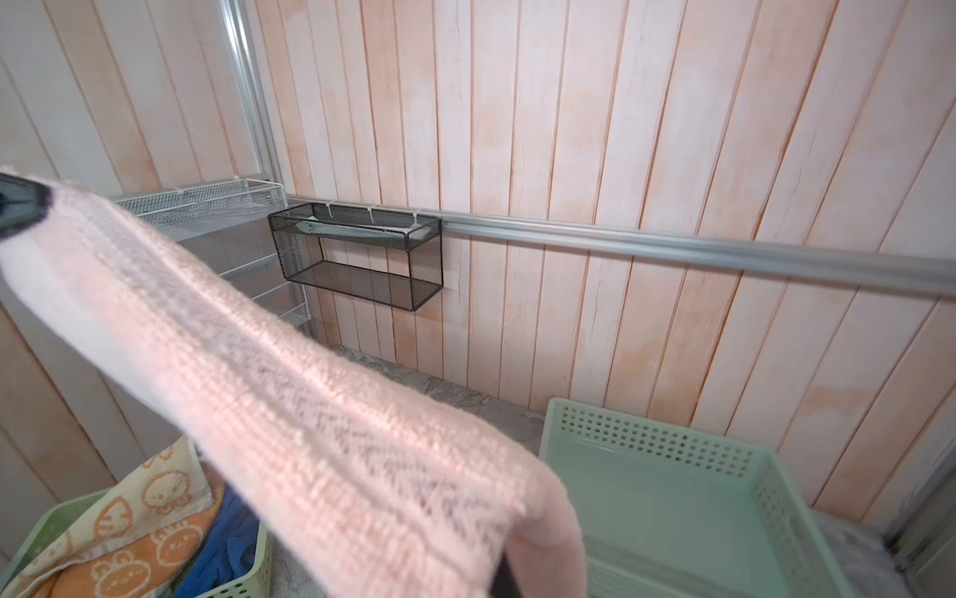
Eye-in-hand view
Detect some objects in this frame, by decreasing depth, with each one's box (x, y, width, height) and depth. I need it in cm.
- silver metal rail: [220, 0, 62, 183], 70.1 cm
- green plastic basket: [540, 399, 313, 199], 52.5 cm
- orange rabbit print towel: [0, 438, 222, 160], 45.2 cm
- blue cloth: [174, 486, 85, 112], 44.9 cm
- silver metal rail: [381, 206, 575, 91], 42.8 cm

